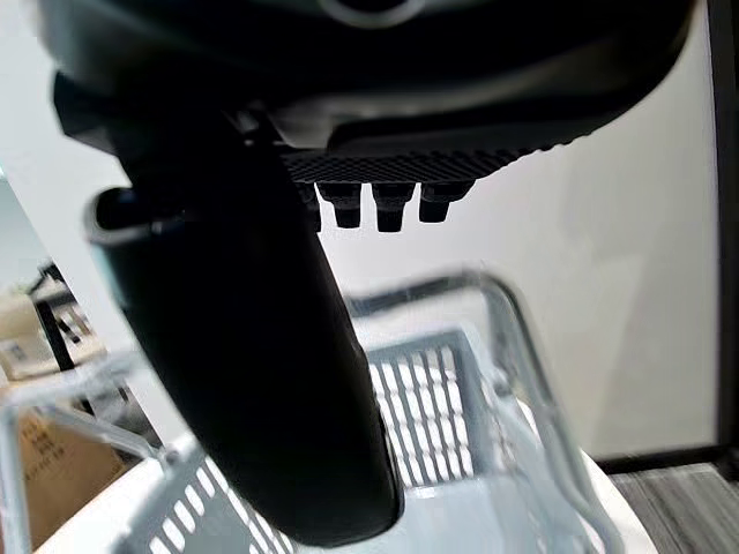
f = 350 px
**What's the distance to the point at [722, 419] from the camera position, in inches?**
Depth: 23.8 in.

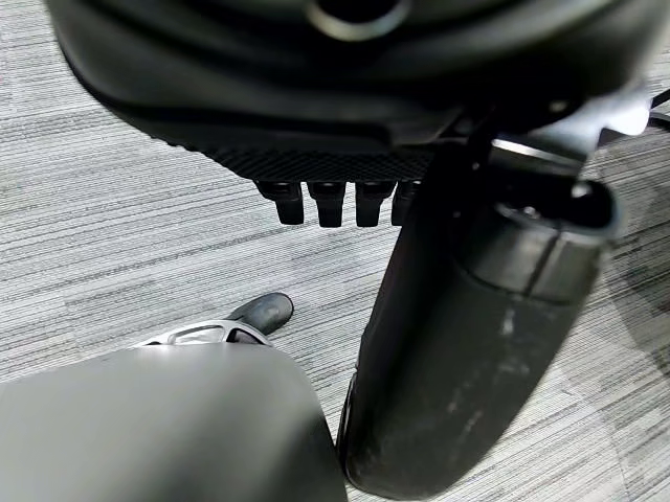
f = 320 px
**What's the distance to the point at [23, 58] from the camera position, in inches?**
Depth: 20.7 in.

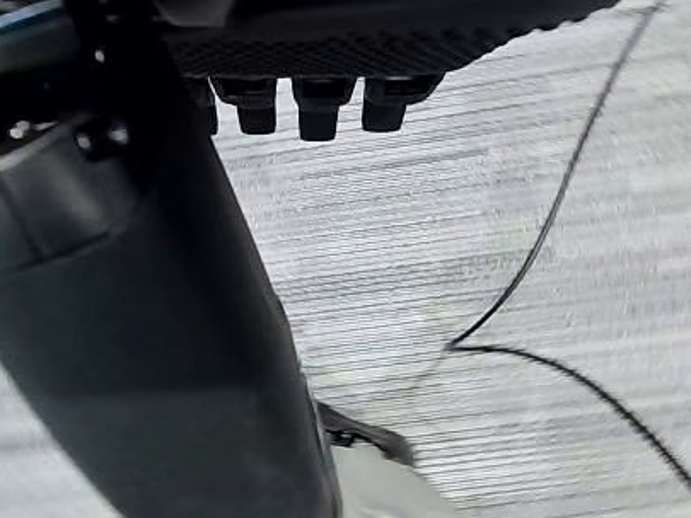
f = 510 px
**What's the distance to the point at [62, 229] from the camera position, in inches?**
Depth: 2.1 in.

